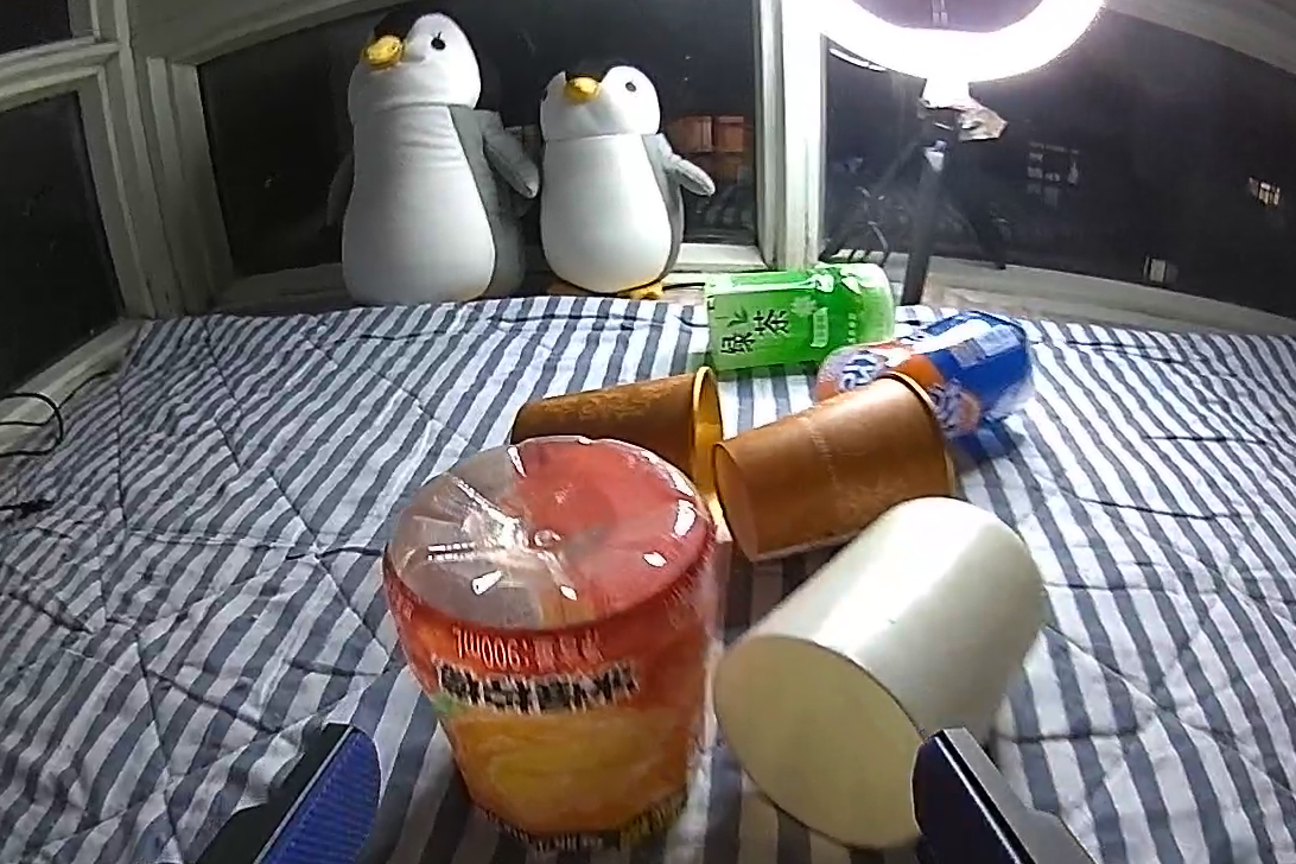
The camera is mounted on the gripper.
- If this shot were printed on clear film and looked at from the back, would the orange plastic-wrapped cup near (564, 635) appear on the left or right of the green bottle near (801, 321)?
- right
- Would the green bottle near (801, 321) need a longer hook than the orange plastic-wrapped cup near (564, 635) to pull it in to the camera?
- yes
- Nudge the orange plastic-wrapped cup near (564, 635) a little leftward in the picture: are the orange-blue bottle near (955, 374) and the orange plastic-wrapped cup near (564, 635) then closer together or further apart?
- further apart
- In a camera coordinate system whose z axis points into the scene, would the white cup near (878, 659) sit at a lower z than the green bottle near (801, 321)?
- yes
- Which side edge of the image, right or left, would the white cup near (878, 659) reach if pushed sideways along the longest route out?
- left
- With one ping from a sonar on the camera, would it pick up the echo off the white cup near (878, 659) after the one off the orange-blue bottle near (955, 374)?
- no
